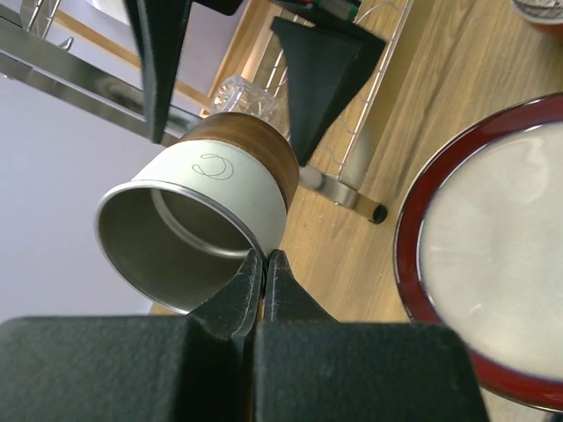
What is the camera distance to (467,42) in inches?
14.33

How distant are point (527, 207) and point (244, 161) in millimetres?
209

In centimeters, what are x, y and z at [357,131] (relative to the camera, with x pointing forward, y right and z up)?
(34.6, 7.4, 8.4)

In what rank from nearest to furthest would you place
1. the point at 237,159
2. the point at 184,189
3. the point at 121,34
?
the point at 184,189
the point at 237,159
the point at 121,34

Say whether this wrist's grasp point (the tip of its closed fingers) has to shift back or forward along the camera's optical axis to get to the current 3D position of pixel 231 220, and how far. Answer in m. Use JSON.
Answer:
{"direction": "back", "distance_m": 0.024}

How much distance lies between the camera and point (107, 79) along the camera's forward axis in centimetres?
24.4

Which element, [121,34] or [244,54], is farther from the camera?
[244,54]

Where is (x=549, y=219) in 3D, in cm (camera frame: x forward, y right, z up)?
(22.6, 17.6, -0.3)

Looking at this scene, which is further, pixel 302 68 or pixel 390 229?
pixel 390 229

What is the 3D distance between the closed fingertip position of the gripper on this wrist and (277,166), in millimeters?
44

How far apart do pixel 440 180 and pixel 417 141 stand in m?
0.10

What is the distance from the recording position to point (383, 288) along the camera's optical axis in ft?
1.15

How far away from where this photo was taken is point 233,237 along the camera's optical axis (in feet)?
0.59

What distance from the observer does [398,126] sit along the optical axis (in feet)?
1.31

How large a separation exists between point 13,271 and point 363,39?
29.04 inches

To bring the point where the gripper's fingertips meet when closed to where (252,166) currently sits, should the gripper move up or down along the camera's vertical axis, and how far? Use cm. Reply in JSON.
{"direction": "up", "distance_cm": 3.9}

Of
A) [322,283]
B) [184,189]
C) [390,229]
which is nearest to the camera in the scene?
[184,189]

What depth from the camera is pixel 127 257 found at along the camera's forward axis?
158mm

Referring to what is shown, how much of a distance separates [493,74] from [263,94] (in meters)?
0.27

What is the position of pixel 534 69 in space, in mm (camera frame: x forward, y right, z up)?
(304, 223, 130)

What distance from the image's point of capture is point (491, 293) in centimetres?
23.7

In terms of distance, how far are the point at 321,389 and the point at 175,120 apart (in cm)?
27.5

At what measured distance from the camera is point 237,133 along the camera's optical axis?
16.0 cm

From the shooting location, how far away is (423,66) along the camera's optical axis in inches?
15.73

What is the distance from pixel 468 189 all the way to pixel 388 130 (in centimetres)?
16.1

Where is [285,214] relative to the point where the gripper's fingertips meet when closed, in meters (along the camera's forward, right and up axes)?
(0.011, 0.007, 0.019)

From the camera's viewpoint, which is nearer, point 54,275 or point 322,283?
point 322,283
